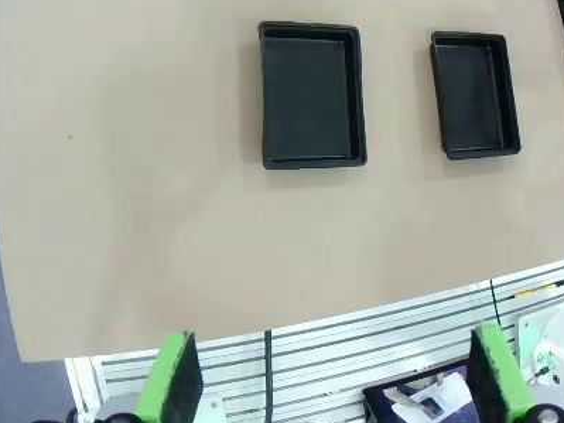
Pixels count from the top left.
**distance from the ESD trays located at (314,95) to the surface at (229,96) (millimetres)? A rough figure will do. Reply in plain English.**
The real-world distance between the ESD trays located at (314,95) and the surface at (229,96) is approximately 114mm.

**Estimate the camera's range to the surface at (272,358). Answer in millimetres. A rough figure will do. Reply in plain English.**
The estimated depth of the surface at (272,358) from the camera is 809mm.

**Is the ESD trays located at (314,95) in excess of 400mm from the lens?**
yep

